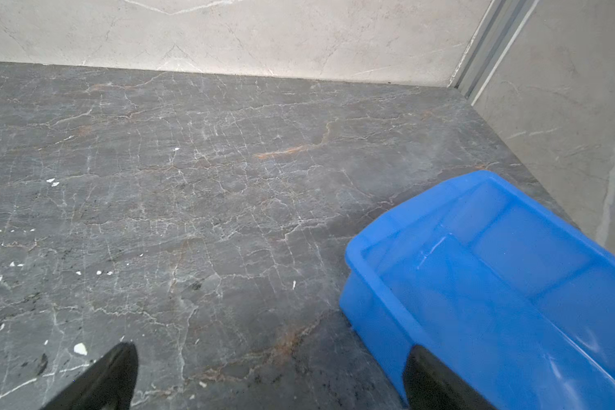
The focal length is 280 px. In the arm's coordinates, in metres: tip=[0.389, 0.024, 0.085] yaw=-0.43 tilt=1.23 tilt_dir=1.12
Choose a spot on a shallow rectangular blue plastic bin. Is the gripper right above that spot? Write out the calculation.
Shallow rectangular blue plastic bin: at (477, 279)
Going straight down, the gripper lands at: (263, 399)
Error right in the picture ≈ 0.155 m
Error up in the picture ≈ 0.068 m
Picture right, in the arm's axes = (cos(yaw), sin(yaw)) = (cos(-0.43), sin(-0.43)) = (0.909, -0.417)
Picture up, in the arm's axes = (-sin(yaw), cos(yaw)) = (0.417, 0.909)
Move = error right * picture right + error up * picture up = 0.155 * (0.909, -0.417) + 0.068 * (0.417, 0.909) = (0.169, -0.003) m
Target = tip + move = (0.389, 0.024) + (0.169, -0.003) = (0.558, 0.021) m
Distance to move = sqrt(0.169^2 + (-0.003)^2) = 0.169 m
Lined up (within 0.02 m)? 0.169 >= 0.02, so no
